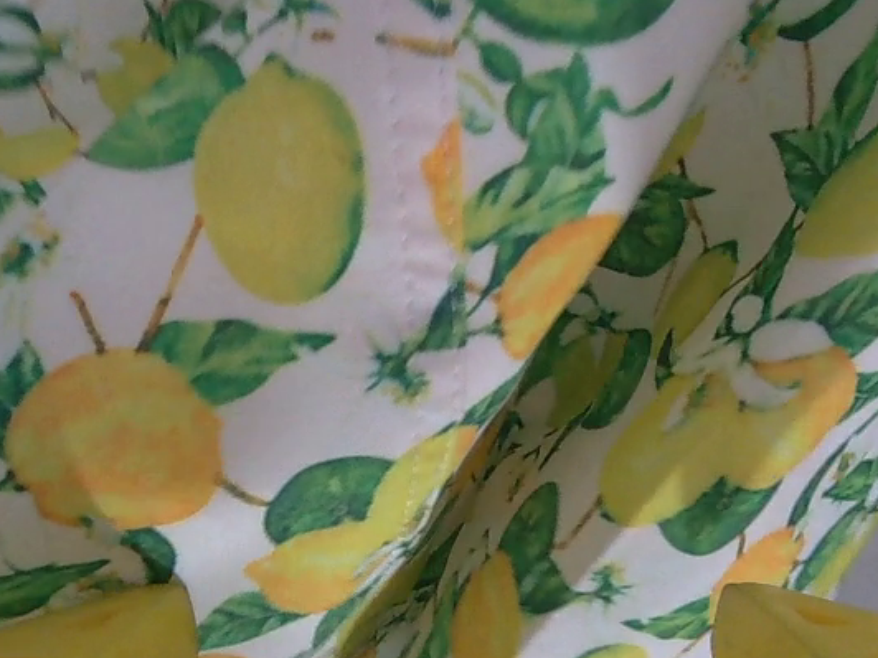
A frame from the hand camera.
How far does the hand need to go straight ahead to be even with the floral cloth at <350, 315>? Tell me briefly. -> 0.007 m along the approach axis.
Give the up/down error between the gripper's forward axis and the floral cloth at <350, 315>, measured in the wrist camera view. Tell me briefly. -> 0.044 m up in the tool frame.
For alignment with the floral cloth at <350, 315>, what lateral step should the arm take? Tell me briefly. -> Something like 0.013 m left.
